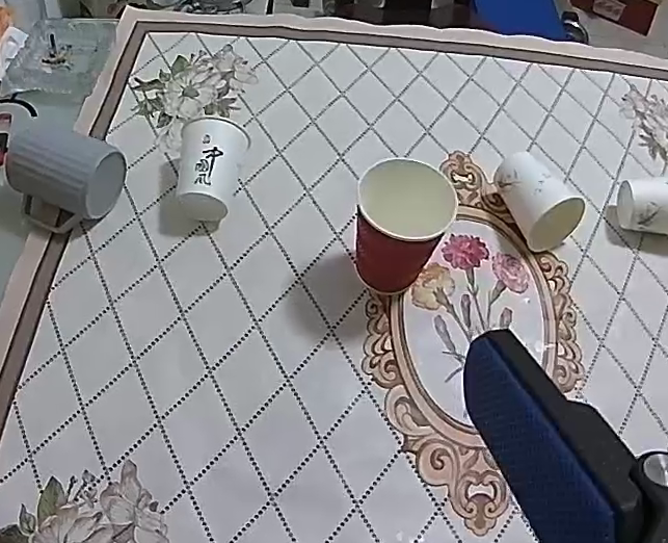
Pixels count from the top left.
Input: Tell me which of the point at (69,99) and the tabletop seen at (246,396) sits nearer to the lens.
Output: The tabletop seen at (246,396).
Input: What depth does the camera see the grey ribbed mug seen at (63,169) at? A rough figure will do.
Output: 57 cm.
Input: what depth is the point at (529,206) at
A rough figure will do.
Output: 63 cm.
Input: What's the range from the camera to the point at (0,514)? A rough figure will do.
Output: 45 cm.
